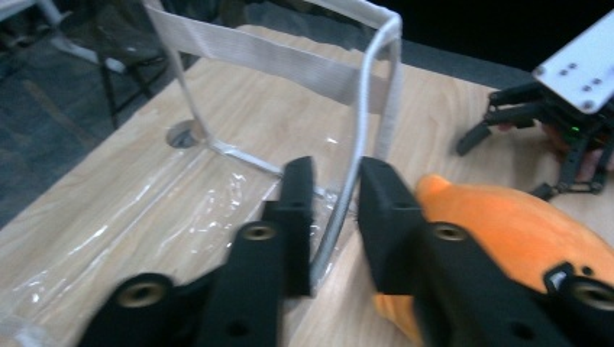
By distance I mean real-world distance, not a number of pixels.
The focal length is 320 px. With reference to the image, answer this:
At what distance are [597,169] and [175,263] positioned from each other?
378mm

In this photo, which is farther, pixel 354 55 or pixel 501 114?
pixel 354 55

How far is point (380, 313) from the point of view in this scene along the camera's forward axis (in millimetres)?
249

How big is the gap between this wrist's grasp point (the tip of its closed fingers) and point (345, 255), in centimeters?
19.3

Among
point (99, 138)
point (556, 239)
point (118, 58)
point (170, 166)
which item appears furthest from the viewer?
point (99, 138)

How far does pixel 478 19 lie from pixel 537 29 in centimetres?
19.4

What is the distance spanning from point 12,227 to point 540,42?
1474mm

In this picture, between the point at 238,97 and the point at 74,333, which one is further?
the point at 238,97

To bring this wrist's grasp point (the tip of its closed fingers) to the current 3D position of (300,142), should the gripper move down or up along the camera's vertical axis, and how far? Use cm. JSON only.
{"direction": "up", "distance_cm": 4.5}

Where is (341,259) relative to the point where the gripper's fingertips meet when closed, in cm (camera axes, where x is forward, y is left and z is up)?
(17.6, -2.2, -7.1)

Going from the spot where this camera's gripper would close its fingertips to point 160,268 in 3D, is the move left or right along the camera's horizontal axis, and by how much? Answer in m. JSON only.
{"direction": "left", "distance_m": 0.145}

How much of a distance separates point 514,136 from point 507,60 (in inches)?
42.09

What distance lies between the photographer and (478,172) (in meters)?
0.343

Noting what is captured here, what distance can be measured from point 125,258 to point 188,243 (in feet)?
0.197

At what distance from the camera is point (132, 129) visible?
0.396 m

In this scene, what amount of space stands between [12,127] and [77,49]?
1.608ft

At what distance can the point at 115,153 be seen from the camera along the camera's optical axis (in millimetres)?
373

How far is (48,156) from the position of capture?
3.837ft

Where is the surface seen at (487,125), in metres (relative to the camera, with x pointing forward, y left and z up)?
(0.332, -0.191, 0.052)

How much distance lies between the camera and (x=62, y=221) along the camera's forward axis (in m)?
0.321

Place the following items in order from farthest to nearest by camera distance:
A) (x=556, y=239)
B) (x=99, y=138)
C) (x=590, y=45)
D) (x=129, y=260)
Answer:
(x=99, y=138), (x=129, y=260), (x=590, y=45), (x=556, y=239)

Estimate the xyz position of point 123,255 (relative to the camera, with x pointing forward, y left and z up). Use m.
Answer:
(0.298, 0.175, -0.078)

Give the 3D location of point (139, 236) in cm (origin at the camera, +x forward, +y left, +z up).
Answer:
(30.9, 16.5, -6.2)

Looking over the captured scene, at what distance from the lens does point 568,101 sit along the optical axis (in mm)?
241

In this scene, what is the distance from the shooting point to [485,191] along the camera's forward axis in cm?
21.7

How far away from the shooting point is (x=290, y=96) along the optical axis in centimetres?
42.2

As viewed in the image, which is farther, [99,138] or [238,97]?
[99,138]
